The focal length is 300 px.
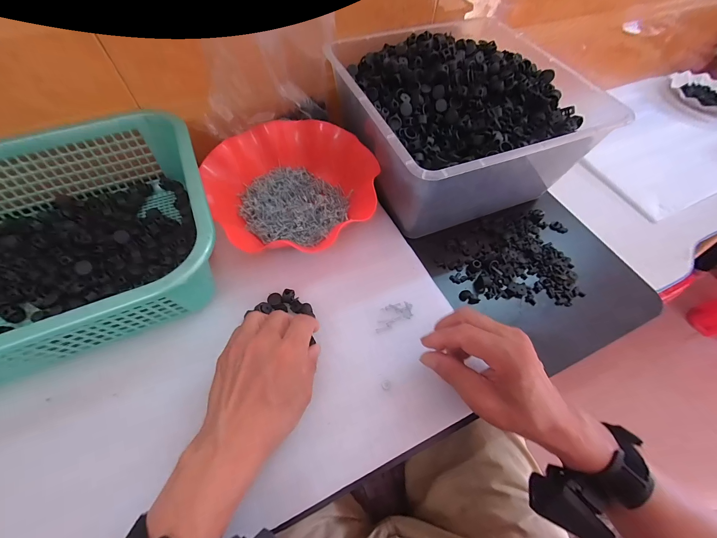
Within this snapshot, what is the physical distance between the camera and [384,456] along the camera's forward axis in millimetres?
285

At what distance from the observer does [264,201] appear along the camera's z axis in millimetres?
415

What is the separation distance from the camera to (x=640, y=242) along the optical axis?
0.618 metres

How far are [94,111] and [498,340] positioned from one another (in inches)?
21.30

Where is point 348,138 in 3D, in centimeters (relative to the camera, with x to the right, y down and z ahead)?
(-1.4, -18.3, 42.1)

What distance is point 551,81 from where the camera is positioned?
0.422 m

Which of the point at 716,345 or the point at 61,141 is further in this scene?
the point at 716,345

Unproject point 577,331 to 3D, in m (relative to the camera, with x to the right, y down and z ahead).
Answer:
(0.269, 0.077, 0.369)

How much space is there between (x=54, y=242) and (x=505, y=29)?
2.254ft

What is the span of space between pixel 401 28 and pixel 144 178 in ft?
1.469

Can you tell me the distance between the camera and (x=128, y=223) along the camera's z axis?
0.394 metres

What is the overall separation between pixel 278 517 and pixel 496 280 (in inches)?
13.52

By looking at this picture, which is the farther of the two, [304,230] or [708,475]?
[708,475]

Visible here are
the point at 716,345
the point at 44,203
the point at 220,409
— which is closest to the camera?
the point at 220,409

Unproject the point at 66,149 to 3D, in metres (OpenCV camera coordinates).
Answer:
(-0.374, -0.153, 0.386)

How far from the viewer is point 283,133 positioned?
439 millimetres

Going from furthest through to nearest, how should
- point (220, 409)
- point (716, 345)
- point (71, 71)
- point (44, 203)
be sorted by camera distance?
1. point (716, 345)
2. point (44, 203)
3. point (71, 71)
4. point (220, 409)

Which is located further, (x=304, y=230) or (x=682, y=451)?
(x=682, y=451)

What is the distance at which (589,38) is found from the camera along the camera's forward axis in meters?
0.948

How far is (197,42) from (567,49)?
3.962 feet

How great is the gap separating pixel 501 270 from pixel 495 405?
0.201m

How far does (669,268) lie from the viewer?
1.933 feet

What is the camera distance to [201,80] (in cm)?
40.9
